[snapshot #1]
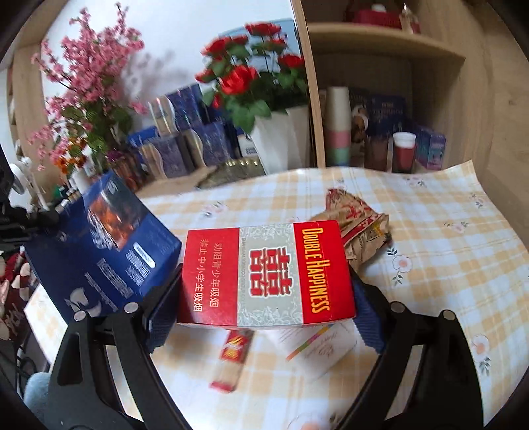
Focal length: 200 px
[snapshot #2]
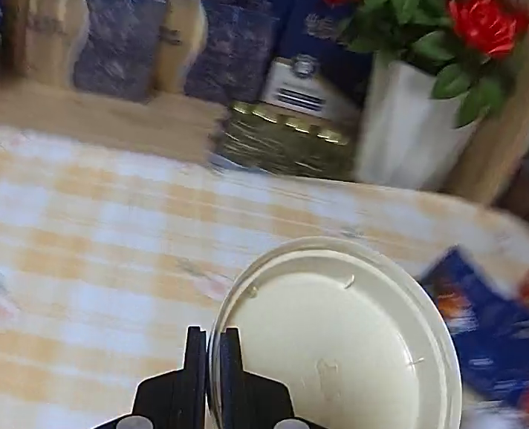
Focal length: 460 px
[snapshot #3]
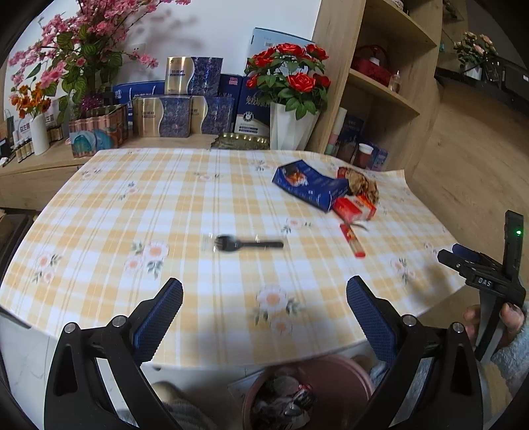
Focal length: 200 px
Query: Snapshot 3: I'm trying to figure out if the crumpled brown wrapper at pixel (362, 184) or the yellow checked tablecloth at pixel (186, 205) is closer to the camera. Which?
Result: the yellow checked tablecloth
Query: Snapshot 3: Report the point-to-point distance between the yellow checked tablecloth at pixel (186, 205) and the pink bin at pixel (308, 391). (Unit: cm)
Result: 56.7 cm
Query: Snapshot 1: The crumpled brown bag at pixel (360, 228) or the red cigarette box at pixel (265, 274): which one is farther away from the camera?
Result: the crumpled brown bag
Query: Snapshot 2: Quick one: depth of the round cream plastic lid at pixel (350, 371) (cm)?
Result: 15.6 cm
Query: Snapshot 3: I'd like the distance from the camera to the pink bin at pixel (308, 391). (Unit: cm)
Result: 40.6 cm
